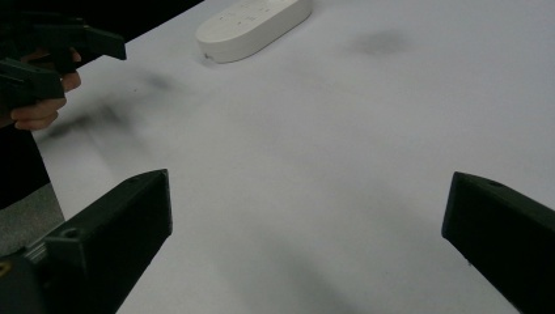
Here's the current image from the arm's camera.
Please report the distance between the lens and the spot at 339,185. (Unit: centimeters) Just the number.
20.3

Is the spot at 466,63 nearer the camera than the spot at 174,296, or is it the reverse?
spot at 174,296

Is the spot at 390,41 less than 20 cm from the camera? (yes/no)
No.

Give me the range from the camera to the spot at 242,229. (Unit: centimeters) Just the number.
19.9

